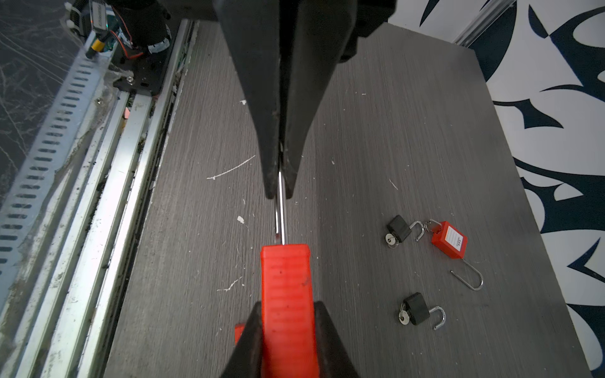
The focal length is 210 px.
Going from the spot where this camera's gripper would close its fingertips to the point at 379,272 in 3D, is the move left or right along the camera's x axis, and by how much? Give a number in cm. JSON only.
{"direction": "right", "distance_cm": 13.7}

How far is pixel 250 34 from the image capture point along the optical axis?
0.07m

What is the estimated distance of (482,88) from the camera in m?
0.55

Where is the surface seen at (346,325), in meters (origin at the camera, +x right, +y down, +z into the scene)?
(0.077, 0.168, 0.281)

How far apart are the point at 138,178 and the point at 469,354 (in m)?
0.52

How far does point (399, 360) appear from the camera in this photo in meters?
0.28

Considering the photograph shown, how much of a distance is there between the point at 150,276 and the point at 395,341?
327 millimetres

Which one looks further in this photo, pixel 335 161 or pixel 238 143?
pixel 335 161

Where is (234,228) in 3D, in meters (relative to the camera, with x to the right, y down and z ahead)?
(-0.074, 0.048, 0.287)

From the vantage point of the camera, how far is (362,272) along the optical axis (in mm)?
311

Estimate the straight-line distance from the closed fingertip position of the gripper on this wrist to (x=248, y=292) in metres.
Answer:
0.19

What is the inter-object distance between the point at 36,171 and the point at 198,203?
0.609 ft

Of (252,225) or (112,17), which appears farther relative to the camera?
(112,17)

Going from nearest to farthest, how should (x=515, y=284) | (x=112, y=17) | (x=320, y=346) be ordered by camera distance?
(x=320, y=346) → (x=112, y=17) → (x=515, y=284)

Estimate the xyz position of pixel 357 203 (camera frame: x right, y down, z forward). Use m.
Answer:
(0.112, 0.021, 0.347)

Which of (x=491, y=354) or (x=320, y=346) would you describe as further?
(x=491, y=354)

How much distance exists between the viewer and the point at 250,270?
275mm

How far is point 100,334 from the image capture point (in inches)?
8.72

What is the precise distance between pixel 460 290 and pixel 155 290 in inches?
17.44

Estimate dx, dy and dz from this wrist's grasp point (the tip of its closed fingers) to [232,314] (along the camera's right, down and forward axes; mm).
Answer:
(-66, 89, 161)

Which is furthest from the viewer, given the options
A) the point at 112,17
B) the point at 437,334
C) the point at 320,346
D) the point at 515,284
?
the point at 515,284

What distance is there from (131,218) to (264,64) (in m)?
0.27

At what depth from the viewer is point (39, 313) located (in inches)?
8.40

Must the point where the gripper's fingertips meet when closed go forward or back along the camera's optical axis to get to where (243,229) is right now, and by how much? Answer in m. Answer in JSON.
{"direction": "forward", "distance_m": 0.196}

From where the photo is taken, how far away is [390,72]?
1.585 feet

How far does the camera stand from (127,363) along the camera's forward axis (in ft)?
0.72

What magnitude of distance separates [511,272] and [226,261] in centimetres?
49.4
